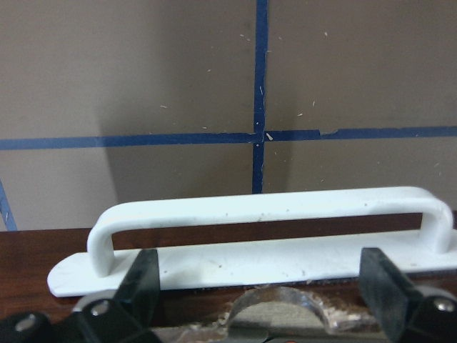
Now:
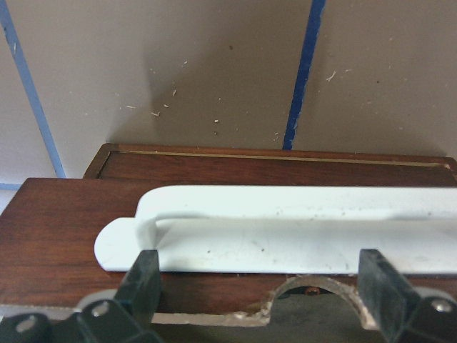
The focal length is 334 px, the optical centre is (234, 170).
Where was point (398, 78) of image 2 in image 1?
hidden
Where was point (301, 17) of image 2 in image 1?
[248, 173]
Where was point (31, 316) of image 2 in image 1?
on the gripper
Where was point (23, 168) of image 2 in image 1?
hidden
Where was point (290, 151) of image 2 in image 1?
hidden
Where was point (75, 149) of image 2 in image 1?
hidden
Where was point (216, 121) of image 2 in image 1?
hidden
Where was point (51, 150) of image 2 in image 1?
hidden
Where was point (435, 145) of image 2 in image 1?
hidden
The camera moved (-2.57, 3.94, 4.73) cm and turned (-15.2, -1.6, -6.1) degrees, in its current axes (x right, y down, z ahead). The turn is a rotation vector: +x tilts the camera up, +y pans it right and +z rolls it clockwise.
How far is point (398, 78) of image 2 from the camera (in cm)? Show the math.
Same point in image 1: hidden, so can't triangulate
Estimated depth ≈ 28.3 cm
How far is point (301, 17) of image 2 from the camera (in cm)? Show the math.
Same point in image 1: (248, 173)
Lens distortion: small
Corrected for the turn = (248, 173) rotated by (15.2, 1.6, 6.1) degrees = (262, 85)
Parallax in y = 85 - 17 = 68 px
Pixels from centre = 85 - 170 = -85 px
Depth = (focal length * move down - pixels from centre * move ahead) / parallax = (334 * 3.94 - (-85) * 4.73) / 68 = (1315.96 - (-402.05)) / 68 = 1718.01 / 68 = 25.3 cm
